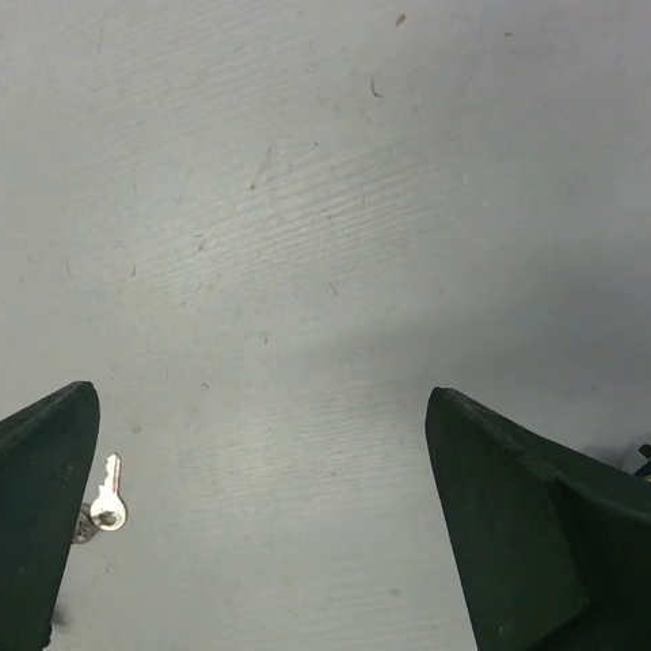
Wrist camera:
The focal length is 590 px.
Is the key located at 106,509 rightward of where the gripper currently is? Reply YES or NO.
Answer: NO
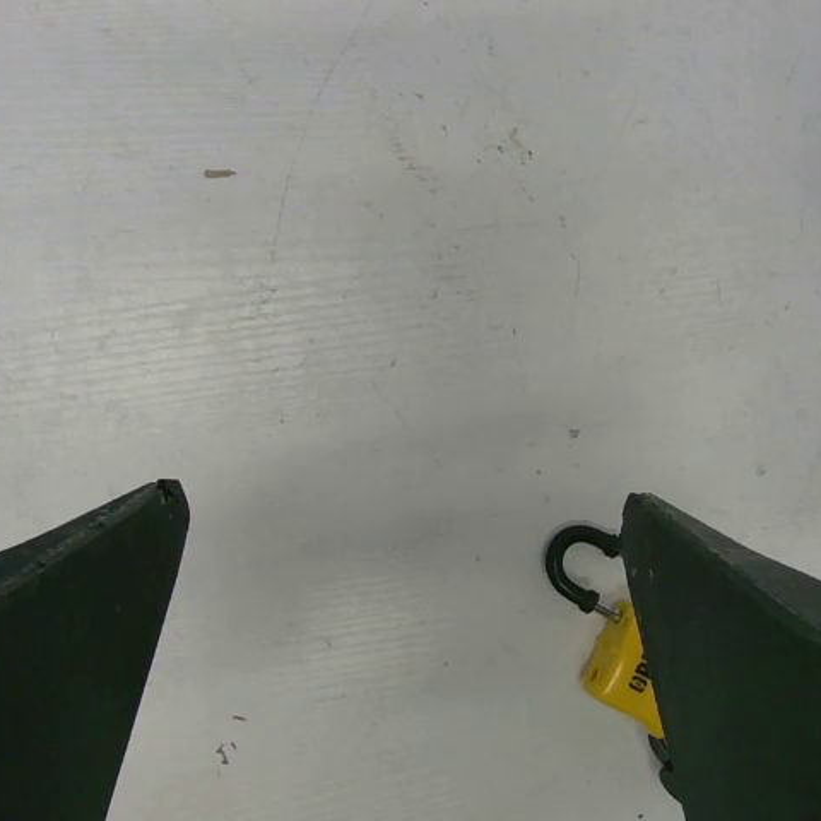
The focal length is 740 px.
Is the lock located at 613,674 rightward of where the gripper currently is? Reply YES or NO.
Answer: YES
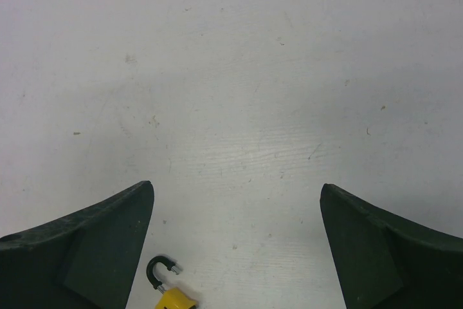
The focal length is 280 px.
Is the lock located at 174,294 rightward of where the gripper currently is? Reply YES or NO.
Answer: NO
